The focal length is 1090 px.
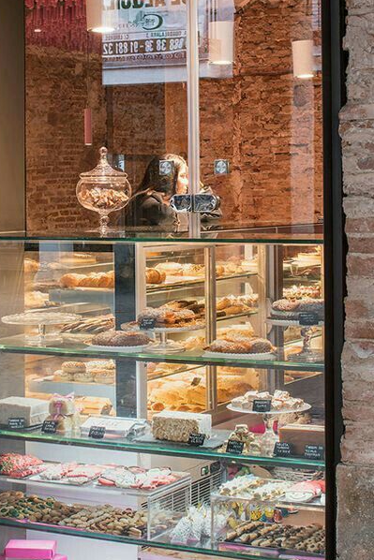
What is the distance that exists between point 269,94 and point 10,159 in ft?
4.10

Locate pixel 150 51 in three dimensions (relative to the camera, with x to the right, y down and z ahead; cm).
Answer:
(-18, -112, 528)

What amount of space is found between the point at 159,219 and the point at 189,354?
1.03m

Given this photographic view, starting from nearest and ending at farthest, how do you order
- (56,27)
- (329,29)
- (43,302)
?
(329,29)
(43,302)
(56,27)

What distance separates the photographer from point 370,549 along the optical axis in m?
3.86

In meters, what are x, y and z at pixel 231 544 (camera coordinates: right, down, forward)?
(0.17, 1.01, 4.21)

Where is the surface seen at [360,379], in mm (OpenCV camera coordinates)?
(603, 347, 3841)

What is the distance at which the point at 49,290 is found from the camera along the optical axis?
15.1ft

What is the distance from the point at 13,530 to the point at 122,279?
4.92 feet

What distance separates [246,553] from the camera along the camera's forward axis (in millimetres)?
4165

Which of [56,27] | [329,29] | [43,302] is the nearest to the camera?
[329,29]

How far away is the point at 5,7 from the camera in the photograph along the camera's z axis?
16.5ft

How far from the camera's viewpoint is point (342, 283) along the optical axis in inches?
153

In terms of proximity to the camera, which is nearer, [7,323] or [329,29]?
[329,29]

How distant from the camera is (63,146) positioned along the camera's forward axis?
19.0 feet

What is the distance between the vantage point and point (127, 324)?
4.41 meters

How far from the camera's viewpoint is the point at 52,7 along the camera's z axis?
18.6 ft

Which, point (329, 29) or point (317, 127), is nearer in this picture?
point (329, 29)

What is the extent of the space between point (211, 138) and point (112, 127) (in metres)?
0.61

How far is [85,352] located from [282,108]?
4.82 feet

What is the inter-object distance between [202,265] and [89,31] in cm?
190

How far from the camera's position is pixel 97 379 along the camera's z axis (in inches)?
179
